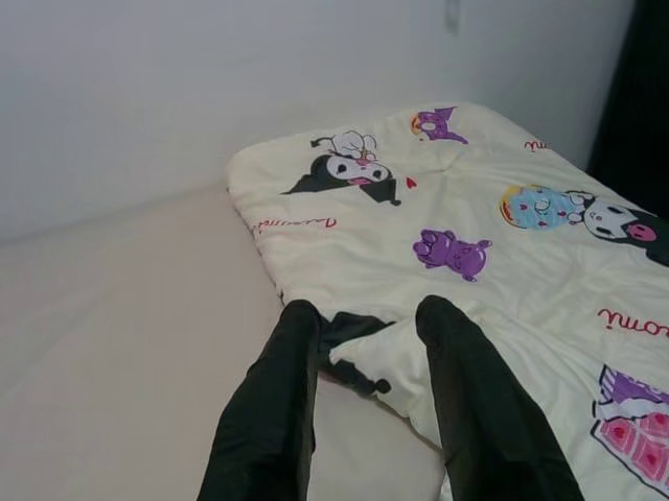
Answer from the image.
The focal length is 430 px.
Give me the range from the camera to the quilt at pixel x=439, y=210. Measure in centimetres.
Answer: 69 centimetres.
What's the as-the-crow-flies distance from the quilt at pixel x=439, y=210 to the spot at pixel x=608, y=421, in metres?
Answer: 0.39 metres.
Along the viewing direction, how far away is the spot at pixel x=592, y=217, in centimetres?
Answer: 65 centimetres.
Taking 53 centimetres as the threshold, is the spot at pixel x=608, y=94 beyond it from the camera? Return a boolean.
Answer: True
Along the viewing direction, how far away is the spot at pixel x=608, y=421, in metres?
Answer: 0.37 metres.
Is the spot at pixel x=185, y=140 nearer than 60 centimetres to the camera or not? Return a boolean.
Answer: False
